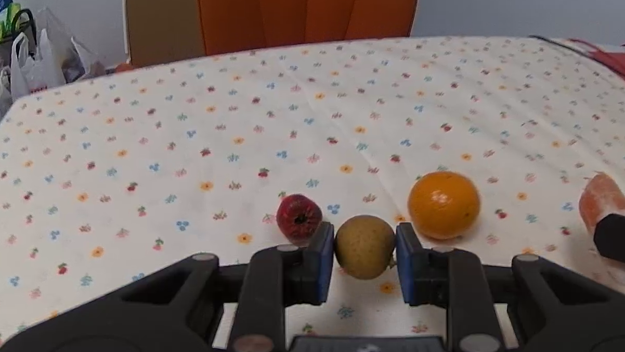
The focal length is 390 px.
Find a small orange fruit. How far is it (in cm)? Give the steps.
Location: (445, 202)
Edges: (407, 205), (480, 205)
Size in pixels = 480 - 407 = 73 px
Real size: about 4.0 cm
Depth = focal length * real size / size in pixels = 390 * 4.0 / 73 = 21.4 cm
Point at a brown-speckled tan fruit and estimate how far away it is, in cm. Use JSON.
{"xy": [364, 244], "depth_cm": 13.5}
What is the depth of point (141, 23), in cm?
137.5
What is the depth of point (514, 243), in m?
0.216
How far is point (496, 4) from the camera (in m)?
1.345
